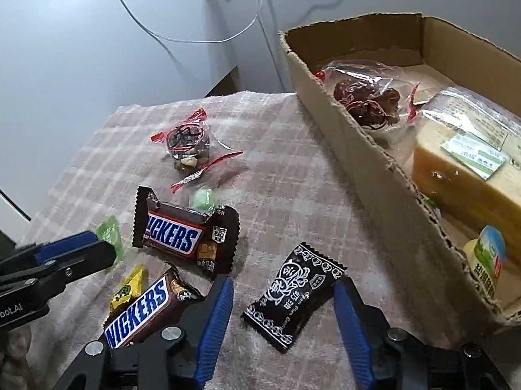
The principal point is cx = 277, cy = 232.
Tell me the coordinates of the small yellow-green pack in the camera's frame of reference, where the axes are x right, y down, z forward, in meters.
Answer: (0.083, 0.016, 0.083)
how far is the wrapped cake slice from the camera along each axis (x right, y down, z forward)? give three numbers in meters.
Answer: (0.101, -0.018, 0.094)
